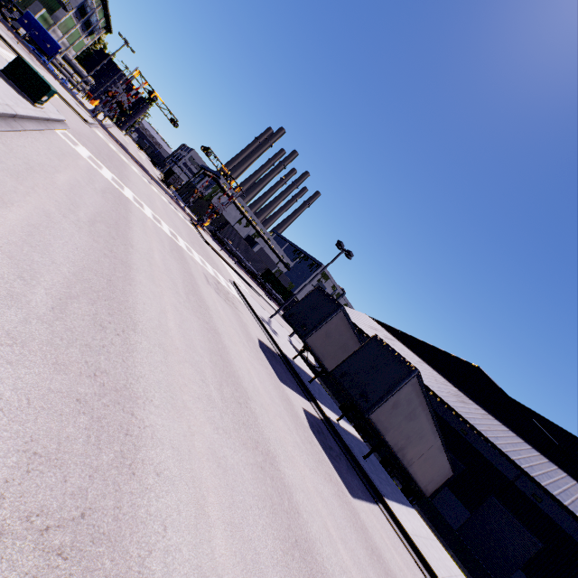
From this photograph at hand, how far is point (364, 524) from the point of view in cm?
802

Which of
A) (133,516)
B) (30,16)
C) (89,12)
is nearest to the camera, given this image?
(133,516)

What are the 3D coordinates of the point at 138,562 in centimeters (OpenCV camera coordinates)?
(-137, 250, 264)

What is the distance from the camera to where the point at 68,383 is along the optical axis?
348 cm

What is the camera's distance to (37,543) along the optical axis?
7.13 feet

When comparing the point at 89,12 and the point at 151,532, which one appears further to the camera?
the point at 89,12

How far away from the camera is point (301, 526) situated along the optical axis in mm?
5301

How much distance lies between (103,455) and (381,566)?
24.2 feet

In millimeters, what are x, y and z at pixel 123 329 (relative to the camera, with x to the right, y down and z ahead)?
(-3096, 751, 5398)

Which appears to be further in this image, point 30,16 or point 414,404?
point 30,16

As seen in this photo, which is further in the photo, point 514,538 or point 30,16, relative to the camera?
point 30,16

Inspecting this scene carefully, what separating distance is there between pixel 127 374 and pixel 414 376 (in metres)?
10.6

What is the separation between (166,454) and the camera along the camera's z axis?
12.9 feet

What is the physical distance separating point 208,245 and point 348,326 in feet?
81.9

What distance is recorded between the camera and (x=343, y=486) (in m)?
9.01

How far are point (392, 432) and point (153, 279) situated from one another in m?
11.9

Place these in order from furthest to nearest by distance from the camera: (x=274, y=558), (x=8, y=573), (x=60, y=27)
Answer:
(x=60, y=27) > (x=274, y=558) > (x=8, y=573)

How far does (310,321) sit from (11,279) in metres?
12.9

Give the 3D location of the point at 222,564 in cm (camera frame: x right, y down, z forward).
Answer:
(-77, 319, 335)

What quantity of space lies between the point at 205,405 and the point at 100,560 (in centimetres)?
334

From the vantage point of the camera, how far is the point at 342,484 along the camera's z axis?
357 inches

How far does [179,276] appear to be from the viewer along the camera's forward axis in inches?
470

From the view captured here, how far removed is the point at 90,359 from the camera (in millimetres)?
4094
